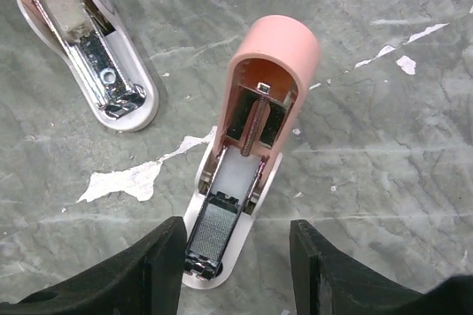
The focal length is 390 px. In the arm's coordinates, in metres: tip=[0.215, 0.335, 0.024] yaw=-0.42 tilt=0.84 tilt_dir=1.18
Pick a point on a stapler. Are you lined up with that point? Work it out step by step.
Stapler: pixel (234, 181)
Spot straight below the gripper: (238, 227)
Error right in the picture ~ -0.001 m
Error up in the picture ~ 0.017 m
Picture right, in the arm's axes = (cos(yaw), sin(yaw)) = (cos(-0.42), sin(-0.42)) = (0.913, -0.408)
Picture up, in the arm's axes = (-sin(yaw), cos(yaw)) = (0.408, 0.913)
Move = error right * picture right + error up * picture up = -0.001 * (0.913, -0.408) + 0.017 * (0.408, 0.913) = (0.006, 0.016) m
Target = tip + move = (0.215, 0.335) + (0.006, 0.016) = (0.221, 0.351) m
Length of the move = sqrt(0.006**2 + 0.016**2) = 0.017 m
Lined up (within 0.02 m)? 0.017 < 0.02, so yes
